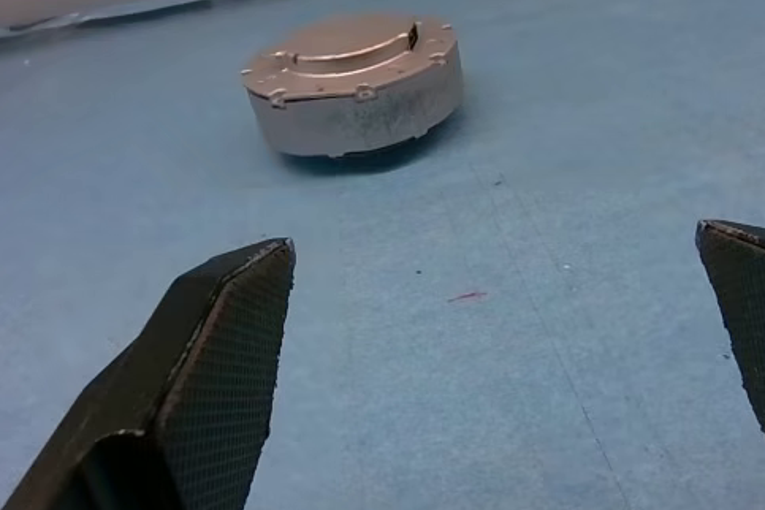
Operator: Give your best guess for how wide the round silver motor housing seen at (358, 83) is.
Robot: 0.086 m
